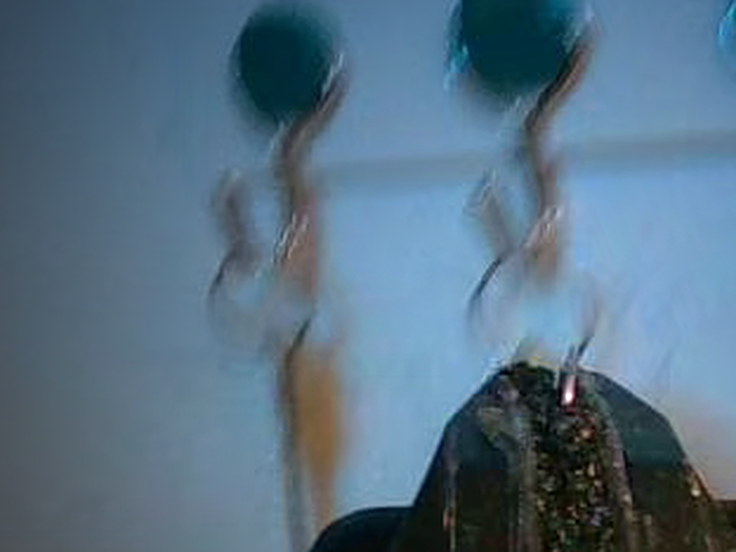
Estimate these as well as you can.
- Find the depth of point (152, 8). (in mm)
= 191
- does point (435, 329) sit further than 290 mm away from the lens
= no
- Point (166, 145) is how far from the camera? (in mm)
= 191
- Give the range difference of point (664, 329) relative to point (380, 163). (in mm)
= -23
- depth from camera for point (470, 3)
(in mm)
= 147
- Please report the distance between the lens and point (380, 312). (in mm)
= 168
